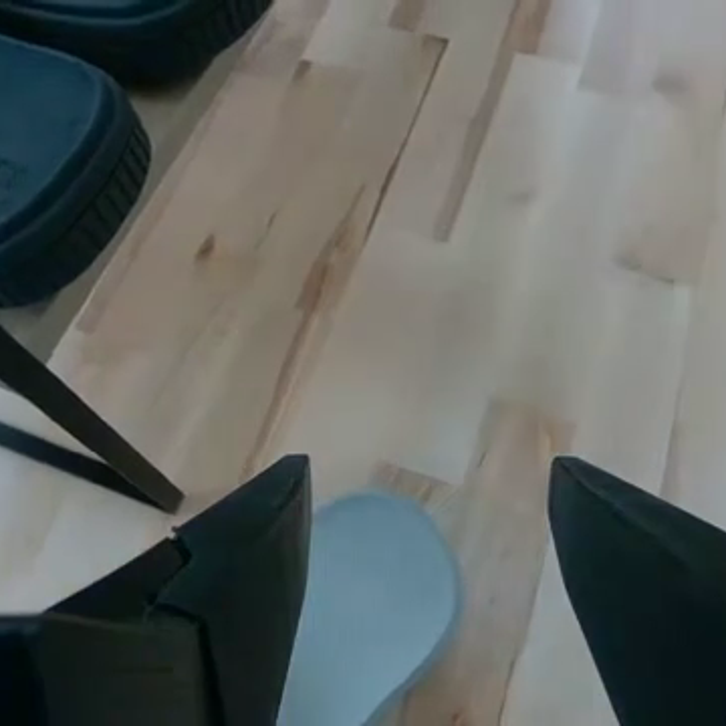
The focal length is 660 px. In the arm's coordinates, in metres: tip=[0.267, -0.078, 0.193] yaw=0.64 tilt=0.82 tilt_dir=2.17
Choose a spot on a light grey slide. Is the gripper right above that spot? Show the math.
Light grey slide: at (368, 603)
Spot straight below the gripper: (384, 607)
Offset right in the image ≈ -0.007 m
Offset up in the image ≈ 0.002 m
Image right, in the arm's axes = (cos(yaw), sin(yaw)) = (cos(0.64), sin(0.64)) = (0.802, 0.597)
Image up, in the arm's axes = (-sin(yaw), cos(yaw)) = (-0.597, 0.802)
Move = offset right · image right + offset up · image up = -0.007 · (0.802, 0.597) + 0.002 · (-0.597, 0.802) = (-0.007, -0.003) m
New position = tip + move = (0.267, -0.078) + (-0.007, -0.003) = (0.260, -0.081) m
Length of the move = √((-0.007)² + (-0.003)²) = 0.008 m
Lined up (within 0.02 m)? 0.008 < 0.02, so yes
